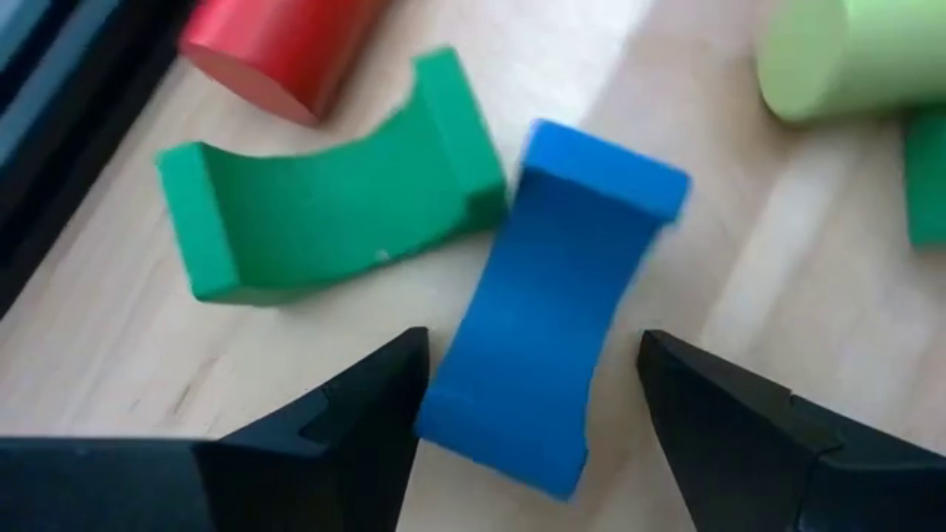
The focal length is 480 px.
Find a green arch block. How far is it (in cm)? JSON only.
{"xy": [290, 222], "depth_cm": 9.9}
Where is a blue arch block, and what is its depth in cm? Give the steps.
Location: (599, 197)
Endpoints: (490, 466), (618, 146)
Size in pixels = √((618 - 490)² + (466 - 146)²) = 345 px
Actual size ≈ 5.7 cm
Depth = focal length · actual size / size in pixels = 480 · 5.7 / 345 = 7.9 cm
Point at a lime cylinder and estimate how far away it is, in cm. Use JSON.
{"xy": [852, 52], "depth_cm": 8.6}
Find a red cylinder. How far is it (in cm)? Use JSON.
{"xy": [274, 46], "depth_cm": 9.5}
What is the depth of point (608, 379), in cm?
10.3
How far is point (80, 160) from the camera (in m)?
0.113
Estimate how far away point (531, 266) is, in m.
0.091
